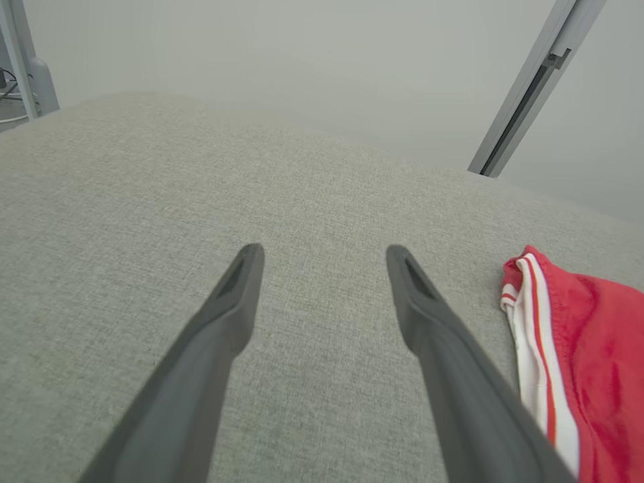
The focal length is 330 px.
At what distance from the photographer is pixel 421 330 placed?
7.7 cm

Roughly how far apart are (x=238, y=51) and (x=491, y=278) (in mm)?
629

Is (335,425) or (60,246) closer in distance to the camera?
(335,425)

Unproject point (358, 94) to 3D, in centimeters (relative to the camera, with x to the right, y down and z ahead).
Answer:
(7.4, -29.4, 63.6)

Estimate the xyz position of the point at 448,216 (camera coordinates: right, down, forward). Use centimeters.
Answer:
(11.5, -2.4, 29.2)

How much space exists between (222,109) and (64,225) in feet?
0.831

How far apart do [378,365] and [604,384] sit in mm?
124

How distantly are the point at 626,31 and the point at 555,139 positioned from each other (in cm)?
20.2

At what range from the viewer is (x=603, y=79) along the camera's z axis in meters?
0.538

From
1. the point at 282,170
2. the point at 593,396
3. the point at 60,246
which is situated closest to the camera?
the point at 593,396

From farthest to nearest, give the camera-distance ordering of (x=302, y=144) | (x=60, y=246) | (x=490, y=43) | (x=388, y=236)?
(x=490, y=43) → (x=302, y=144) → (x=388, y=236) → (x=60, y=246)

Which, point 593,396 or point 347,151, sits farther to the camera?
point 347,151

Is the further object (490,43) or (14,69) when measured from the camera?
(14,69)

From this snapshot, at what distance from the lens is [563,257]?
0.272 metres

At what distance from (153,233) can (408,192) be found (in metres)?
0.222

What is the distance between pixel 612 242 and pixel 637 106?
1.461ft

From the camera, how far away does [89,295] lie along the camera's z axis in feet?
0.584

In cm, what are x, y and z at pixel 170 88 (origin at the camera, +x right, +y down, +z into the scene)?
(-32.6, -33.3, 70.5)

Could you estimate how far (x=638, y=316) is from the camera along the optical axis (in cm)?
19.0

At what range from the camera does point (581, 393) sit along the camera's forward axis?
0.165 m

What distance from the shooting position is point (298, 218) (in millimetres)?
251

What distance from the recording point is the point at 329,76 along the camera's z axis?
62.5 centimetres

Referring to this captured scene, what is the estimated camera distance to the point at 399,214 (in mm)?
278
